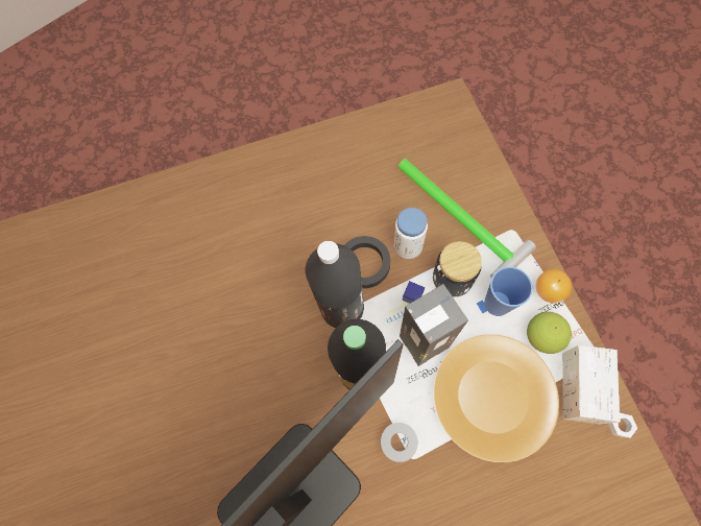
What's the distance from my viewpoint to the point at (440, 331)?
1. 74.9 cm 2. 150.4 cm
1. 74.9 cm
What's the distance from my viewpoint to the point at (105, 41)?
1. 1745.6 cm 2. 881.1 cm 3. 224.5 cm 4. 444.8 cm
3. 224.5 cm
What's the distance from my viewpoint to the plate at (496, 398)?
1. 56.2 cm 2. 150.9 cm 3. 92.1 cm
3. 92.1 cm
